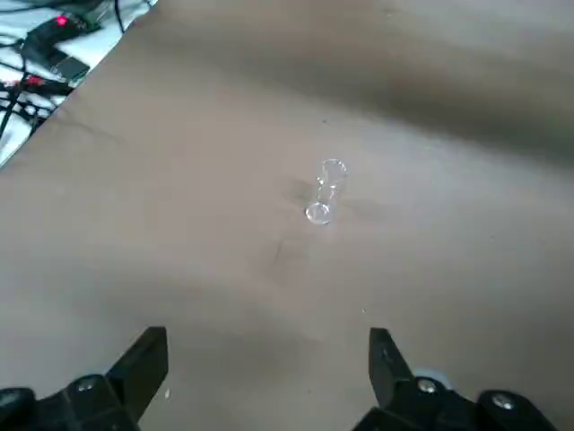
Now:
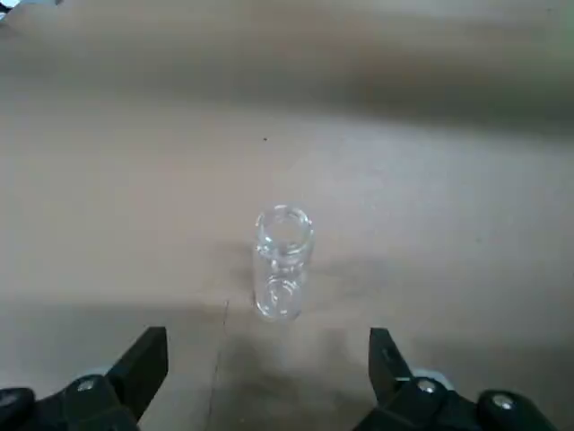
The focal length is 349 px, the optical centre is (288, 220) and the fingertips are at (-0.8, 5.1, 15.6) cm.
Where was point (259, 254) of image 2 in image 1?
[318, 182]
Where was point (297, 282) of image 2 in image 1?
[330, 205]
